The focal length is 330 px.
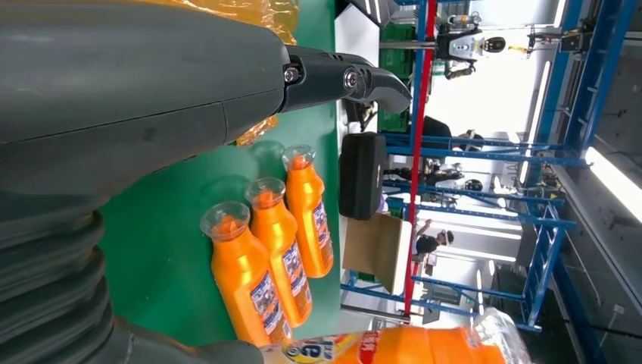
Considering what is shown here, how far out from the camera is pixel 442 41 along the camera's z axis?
3.86 m
